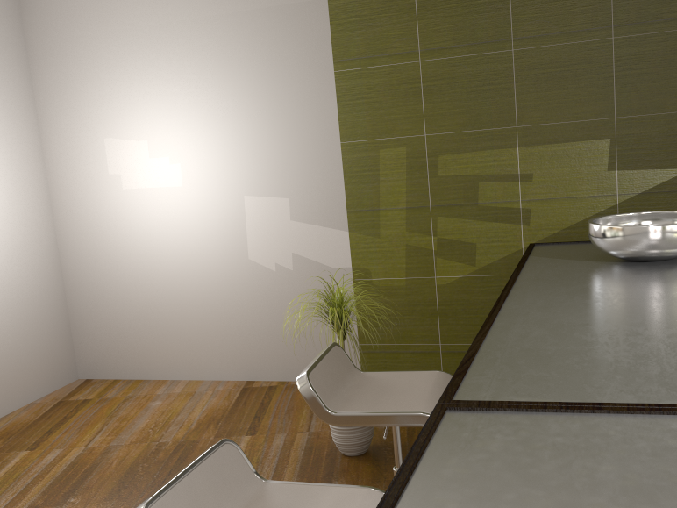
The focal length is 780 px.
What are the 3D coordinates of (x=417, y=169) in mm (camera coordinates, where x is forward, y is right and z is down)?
(4567, 465, -492)

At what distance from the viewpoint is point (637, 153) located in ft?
13.7

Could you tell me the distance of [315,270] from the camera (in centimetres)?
488

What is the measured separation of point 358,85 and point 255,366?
6.31ft

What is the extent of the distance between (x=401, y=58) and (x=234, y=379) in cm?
233

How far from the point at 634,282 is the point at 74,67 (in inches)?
173

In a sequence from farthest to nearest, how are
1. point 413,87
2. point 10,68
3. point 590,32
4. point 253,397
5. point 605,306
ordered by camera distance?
point 10,68
point 253,397
point 413,87
point 590,32
point 605,306

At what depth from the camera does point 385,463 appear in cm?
362

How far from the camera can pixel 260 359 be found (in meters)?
5.11

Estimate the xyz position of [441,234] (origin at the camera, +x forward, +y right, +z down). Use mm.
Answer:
(4587, 609, -113)

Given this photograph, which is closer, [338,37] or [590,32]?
[590,32]

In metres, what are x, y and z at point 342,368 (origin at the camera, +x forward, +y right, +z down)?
(2.49, 0.01, 0.37)

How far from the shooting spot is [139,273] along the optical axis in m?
5.29

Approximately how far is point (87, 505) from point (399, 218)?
2.33 m

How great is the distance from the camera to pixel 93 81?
5161 mm

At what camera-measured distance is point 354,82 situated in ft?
15.1

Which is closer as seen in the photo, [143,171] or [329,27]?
[329,27]

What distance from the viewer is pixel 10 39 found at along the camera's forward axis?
5.14 m

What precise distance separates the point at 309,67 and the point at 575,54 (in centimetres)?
153

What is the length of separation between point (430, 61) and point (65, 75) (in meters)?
2.45

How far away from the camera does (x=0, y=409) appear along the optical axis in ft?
16.0

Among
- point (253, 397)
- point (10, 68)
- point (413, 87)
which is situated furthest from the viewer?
point (10, 68)
